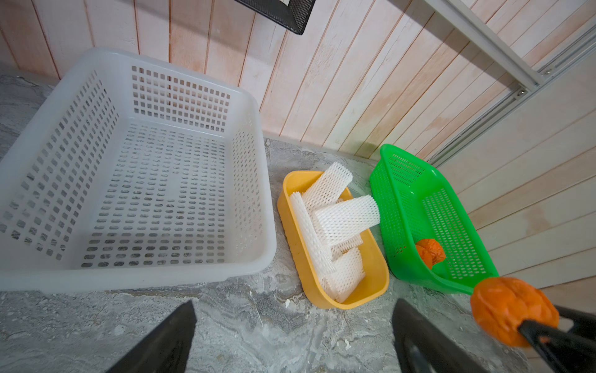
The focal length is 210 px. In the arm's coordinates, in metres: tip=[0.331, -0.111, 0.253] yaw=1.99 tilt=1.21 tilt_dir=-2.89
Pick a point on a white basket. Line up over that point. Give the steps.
White basket: pixel (135, 193)
Spot straight below the gripper: (216, 356)
Offset right in the image ≈ -0.166 m
Offset up in the image ≈ 0.187 m
Image right, in the arm's axes = (cos(yaw), sin(yaw)) = (cos(1.99), sin(1.99)) = (-0.407, 0.913)
Image up, in the arm's axes = (-sin(yaw), cos(yaw)) = (-0.913, -0.407)
Move = offset right × image right + offset up × image up = -0.166 × (-0.407, 0.913) + 0.187 × (-0.913, -0.407) = (-0.103, -0.228) m
New position = tip + move = (0.331, -0.111) + (-0.103, -0.228) = (0.228, -0.339) m
Length of the move = √((-0.103)² + (-0.228)²) = 0.250 m
Lined up already (within 0.02 m)? 0.250 ≥ 0.02, so no
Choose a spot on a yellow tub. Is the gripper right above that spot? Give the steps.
Yellow tub: pixel (299, 180)
Spot straight below the gripper: (216, 356)
Offset right in the image ≈ 0.098 m
Offset up in the image ≈ 0.273 m
Image right, in the arm's axes = (cos(yaw), sin(yaw)) = (cos(1.99), sin(1.99)) = (-0.407, 0.913)
Image up, in the arm's axes = (-sin(yaw), cos(yaw)) = (-0.913, -0.407)
Move = offset right × image right + offset up × image up = 0.098 × (-0.407, 0.913) + 0.273 × (-0.913, -0.407) = (-0.289, -0.022) m
New position = tip + move = (0.331, -0.111) + (-0.289, -0.022) = (0.042, -0.133) m
Length of the move = √((-0.289)² + (-0.022)²) = 0.290 m
Lined up (within 0.02 m)? 0.290 ≥ 0.02, so no
